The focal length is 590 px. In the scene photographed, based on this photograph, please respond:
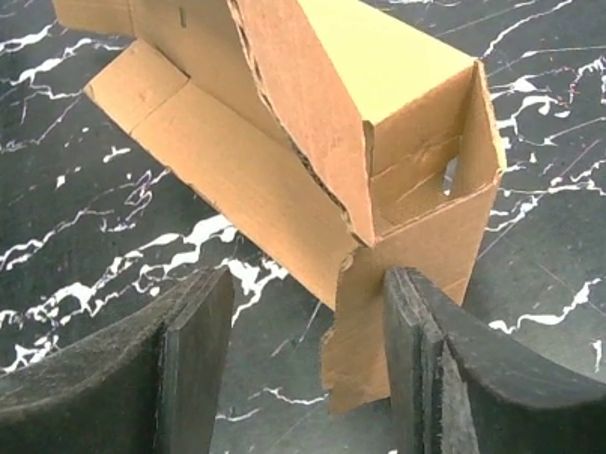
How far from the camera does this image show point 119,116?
32.7 centimetres

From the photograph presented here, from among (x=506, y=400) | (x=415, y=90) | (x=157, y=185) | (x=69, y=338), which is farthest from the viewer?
(x=157, y=185)

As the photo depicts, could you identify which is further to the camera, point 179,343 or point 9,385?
point 179,343

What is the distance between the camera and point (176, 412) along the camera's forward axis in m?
0.10

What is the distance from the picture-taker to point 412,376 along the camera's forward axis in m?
0.11

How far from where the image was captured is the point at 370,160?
0.571 feet

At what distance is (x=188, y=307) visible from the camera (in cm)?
11.4

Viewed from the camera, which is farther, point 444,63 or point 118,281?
point 118,281

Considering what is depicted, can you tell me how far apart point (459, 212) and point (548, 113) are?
13.6cm

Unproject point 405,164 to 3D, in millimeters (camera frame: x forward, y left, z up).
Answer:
(186, -33, 20)

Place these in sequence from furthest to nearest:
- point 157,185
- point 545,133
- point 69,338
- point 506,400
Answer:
point 157,185 > point 69,338 > point 545,133 > point 506,400

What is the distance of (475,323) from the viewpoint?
10.2 centimetres

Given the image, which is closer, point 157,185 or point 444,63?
point 444,63

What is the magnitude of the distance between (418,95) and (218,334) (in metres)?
0.09

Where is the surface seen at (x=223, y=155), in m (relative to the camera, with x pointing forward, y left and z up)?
(0.303, 0.040, 0.036)

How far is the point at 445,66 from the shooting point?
17.2cm

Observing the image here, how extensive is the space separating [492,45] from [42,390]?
0.896 ft

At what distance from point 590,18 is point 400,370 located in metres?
0.23

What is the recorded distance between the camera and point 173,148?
0.31 metres

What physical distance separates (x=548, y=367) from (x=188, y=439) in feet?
0.22

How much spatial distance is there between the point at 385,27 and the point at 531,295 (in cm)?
11.9

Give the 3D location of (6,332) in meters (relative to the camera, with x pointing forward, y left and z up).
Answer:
(0.296, 0.144, -0.052)

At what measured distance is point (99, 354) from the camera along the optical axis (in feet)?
0.30
